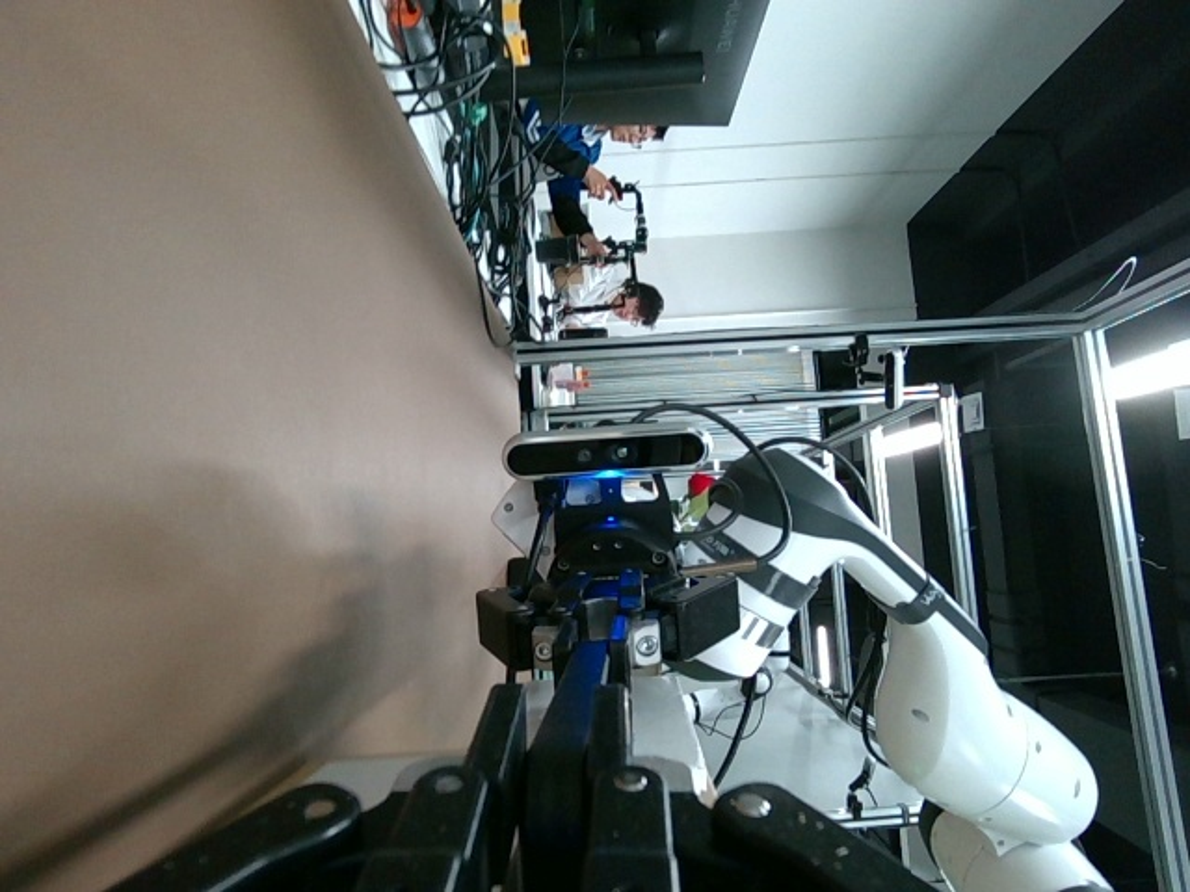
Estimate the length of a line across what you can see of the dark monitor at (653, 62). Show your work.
True size ≈ 29.8 cm
Edge pixels: (532, 62), (748, 62)
Size in pixels = 748 - 532 = 216 px
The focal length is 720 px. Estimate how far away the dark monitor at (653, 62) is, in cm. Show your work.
Distance from the camera = focal length * true size / size in pixels = 720 * 29.8 / 216 = 99.3 cm
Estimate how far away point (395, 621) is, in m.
0.566
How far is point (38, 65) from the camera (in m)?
0.229
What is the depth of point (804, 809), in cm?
10.7
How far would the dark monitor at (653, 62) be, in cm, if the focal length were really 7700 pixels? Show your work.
Distance from the camera = focal length * true size / size in pixels = 7700 * 29.8 / 216 = 1062.3 cm
